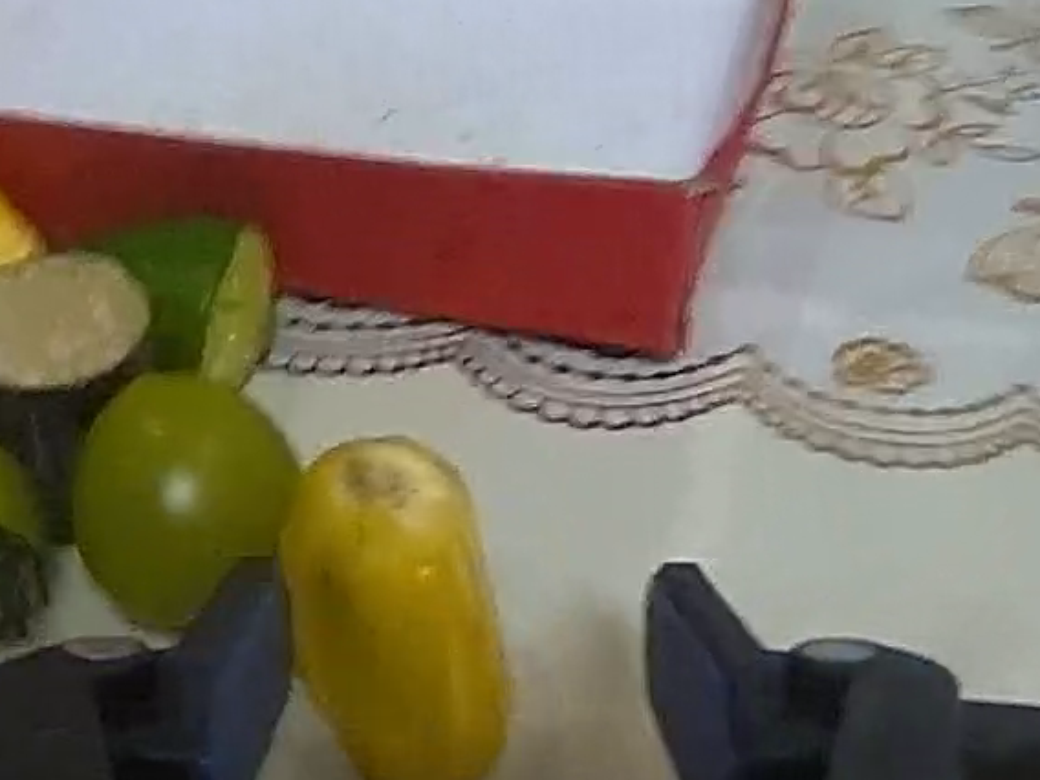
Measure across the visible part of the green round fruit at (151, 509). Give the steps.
True size: about 3.4 cm
Edge pixels: (84, 564), (266, 416)
Size in the image = sqrt((266 - 84)^2 + (564 - 416)^2) = 235 px
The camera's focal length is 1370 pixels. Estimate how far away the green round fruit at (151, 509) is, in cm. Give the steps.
Depth = focal length * true size / size in the image = 1370 * 3.4 / 235 = 19.8 cm
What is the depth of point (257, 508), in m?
0.185
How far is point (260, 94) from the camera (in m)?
0.342
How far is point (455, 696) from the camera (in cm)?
16.0
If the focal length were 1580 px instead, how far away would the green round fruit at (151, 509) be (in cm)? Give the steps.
Depth = focal length * true size / size in the image = 1580 * 3.4 / 235 = 22.9 cm
